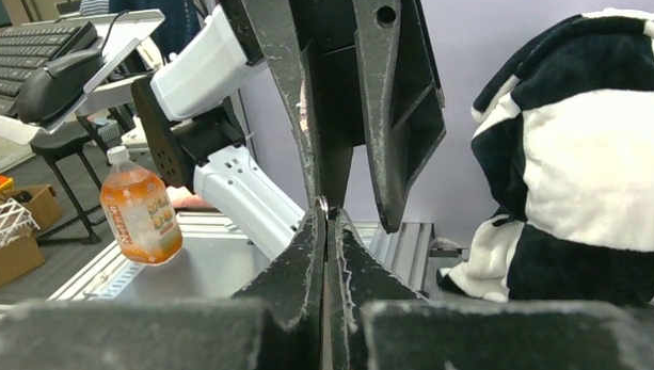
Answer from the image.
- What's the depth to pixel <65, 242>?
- Close to 2520 mm.
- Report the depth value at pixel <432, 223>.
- Around 764 mm.
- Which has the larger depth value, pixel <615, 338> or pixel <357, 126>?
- Pixel <357, 126> is the more distant one.
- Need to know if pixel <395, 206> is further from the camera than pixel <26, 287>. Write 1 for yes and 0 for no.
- 0
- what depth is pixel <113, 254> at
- 831 mm or so.
